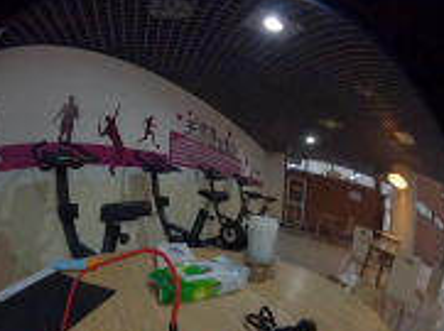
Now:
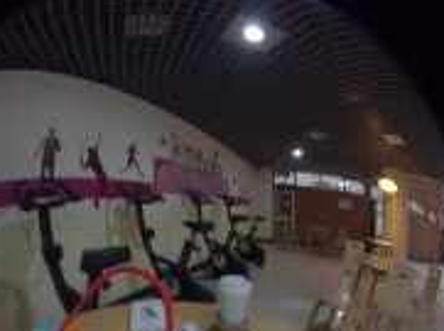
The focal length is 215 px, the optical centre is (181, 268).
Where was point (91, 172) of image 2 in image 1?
[109, 140]
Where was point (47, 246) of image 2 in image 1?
[63, 204]
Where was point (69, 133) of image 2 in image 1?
[89, 102]
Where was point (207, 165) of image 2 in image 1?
[221, 143]
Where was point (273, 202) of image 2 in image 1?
[284, 186]
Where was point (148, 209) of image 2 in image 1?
[163, 179]
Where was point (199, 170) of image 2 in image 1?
[214, 147]
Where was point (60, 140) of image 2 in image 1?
[79, 109]
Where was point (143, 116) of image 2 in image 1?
[161, 91]
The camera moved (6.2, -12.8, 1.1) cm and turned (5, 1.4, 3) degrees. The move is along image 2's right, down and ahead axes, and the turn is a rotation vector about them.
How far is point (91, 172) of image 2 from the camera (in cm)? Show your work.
Match in image 1: (109, 140)
Lens distortion: too large to triangulate
Depth ≈ 186.7 cm
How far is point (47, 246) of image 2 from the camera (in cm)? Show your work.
Match in image 1: (63, 204)
Lens distortion: too large to triangulate
Depth ≈ 126.6 cm
